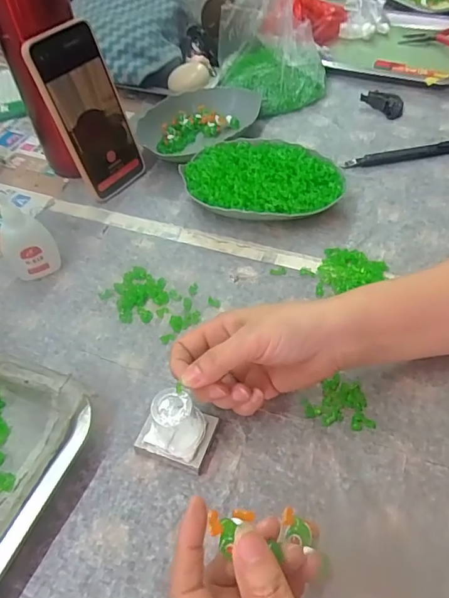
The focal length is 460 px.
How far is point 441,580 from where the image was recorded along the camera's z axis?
26.9cm

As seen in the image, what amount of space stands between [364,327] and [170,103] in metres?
0.417

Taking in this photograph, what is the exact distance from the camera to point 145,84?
61.9 cm

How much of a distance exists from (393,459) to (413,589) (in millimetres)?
75

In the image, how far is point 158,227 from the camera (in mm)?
479

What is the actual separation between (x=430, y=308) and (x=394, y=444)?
0.098 meters

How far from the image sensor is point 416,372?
0.353 m

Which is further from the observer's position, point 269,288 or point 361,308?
point 269,288

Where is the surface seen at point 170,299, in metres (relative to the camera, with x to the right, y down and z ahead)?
(-0.049, 0.000, 0.414)

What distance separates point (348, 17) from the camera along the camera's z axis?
0.708m

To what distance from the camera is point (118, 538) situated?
0.293 metres

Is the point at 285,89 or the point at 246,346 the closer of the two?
the point at 246,346

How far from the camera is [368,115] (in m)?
0.587

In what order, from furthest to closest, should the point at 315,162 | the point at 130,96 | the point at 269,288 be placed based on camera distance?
the point at 130,96
the point at 315,162
the point at 269,288

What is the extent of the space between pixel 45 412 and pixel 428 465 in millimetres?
276

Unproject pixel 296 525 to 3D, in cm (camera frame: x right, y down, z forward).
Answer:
(4.4, 13.8, 27.8)

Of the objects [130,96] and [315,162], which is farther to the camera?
[130,96]

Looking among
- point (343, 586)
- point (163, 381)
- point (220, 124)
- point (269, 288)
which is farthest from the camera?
point (220, 124)

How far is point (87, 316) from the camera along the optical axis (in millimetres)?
409

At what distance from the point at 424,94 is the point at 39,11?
1.530 feet

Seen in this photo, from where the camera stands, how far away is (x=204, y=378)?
0.980ft

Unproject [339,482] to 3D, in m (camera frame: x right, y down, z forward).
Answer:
(0.077, 0.123, 0.305)

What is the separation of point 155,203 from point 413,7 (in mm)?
598
